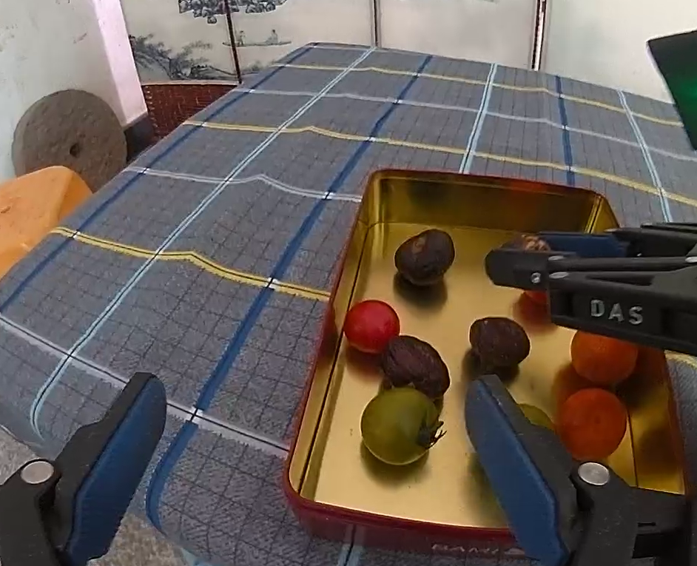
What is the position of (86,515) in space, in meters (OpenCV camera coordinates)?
(-0.046, 0.043, 0.064)

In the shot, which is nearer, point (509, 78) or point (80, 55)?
point (509, 78)

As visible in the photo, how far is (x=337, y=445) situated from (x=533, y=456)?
6.20 inches

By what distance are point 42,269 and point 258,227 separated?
7.67 inches

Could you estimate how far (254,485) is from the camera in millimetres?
208

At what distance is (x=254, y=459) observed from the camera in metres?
0.218

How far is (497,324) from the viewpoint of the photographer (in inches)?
9.50

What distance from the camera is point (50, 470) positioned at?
6.8 cm

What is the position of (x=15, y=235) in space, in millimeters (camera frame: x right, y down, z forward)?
(-571, -74, 629)

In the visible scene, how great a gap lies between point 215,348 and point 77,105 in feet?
4.950

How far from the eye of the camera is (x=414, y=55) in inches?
26.01

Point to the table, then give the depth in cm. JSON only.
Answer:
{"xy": [238, 228], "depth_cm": 34.8}

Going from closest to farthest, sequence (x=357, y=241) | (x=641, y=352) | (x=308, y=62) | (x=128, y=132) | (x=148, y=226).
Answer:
(x=641, y=352) → (x=357, y=241) → (x=148, y=226) → (x=308, y=62) → (x=128, y=132)

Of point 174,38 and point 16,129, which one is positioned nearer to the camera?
point 16,129

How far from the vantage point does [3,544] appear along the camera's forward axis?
4.9 centimetres

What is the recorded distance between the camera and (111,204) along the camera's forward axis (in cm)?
39.1

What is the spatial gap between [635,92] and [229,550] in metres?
1.092

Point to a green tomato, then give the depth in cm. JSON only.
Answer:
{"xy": [399, 426], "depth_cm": 19.7}

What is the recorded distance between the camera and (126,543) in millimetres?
701
